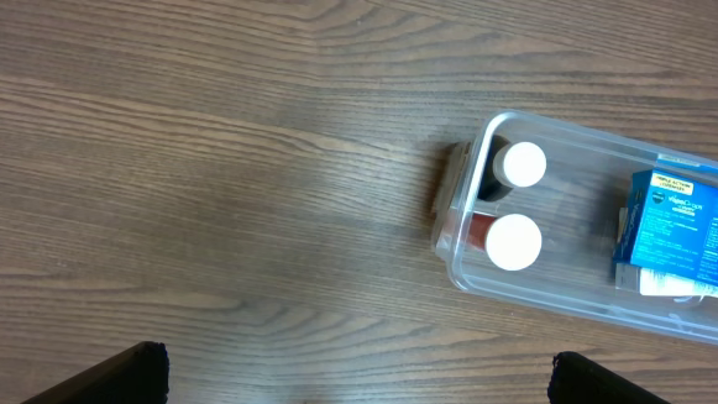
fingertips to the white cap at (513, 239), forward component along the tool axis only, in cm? 14.3 centimetres.
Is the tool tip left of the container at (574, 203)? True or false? True.
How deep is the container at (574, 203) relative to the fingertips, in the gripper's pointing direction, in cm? 29.0 centimetres.
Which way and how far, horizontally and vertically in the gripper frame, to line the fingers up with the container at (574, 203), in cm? Right by 21.2 centimetres and down by 8.2 centimetres.
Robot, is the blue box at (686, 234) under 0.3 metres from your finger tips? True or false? False.
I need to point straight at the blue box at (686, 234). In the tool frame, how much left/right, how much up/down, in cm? Right by 27.4 centimetres and down by 8.1 centimetres.
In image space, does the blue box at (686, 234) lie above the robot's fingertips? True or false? True.
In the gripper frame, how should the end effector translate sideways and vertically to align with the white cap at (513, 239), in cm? Right by 9.5 centimetres and down by 4.3 centimetres.
